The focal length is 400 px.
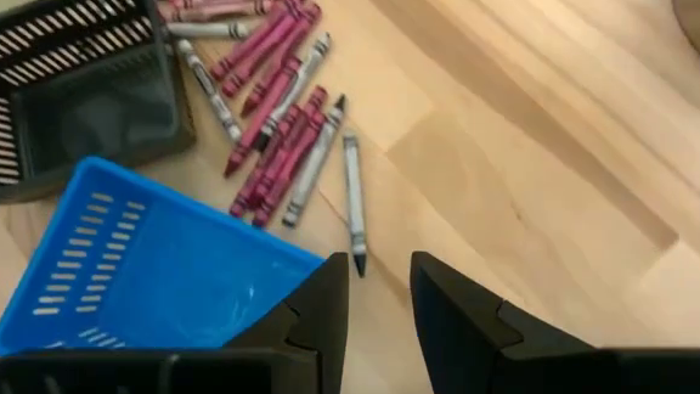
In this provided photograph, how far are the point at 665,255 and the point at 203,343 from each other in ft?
0.912

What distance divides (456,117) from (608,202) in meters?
0.102

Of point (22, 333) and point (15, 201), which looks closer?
point (22, 333)

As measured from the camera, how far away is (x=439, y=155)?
0.811 feet

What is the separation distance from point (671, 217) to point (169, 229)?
12.05 inches

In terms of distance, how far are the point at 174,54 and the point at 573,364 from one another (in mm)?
293

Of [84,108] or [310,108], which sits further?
[84,108]

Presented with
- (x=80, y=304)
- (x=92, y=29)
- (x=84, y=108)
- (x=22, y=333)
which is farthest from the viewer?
(x=84, y=108)

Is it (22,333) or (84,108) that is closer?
(22,333)

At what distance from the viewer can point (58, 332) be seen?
0.735 feet

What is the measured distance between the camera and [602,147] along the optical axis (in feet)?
0.779

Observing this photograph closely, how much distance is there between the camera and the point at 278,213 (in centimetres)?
25.2

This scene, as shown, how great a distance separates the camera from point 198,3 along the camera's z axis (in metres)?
0.278

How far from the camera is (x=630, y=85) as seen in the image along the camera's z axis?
0.793 ft

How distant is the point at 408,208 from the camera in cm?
24.4

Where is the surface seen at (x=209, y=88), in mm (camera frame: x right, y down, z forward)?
(-94, -73, 264)

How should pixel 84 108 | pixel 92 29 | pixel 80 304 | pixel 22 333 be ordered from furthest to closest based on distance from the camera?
1. pixel 84 108
2. pixel 92 29
3. pixel 80 304
4. pixel 22 333

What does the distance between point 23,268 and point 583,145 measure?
37.5 cm

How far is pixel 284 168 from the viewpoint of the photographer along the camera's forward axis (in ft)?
0.820

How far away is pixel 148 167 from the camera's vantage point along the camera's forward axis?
267 millimetres

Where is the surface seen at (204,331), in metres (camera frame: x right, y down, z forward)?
(-0.090, 0.084, 0.243)

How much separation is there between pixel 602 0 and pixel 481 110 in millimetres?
107

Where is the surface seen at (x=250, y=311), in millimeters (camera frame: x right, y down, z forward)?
(-61, 71, 242)
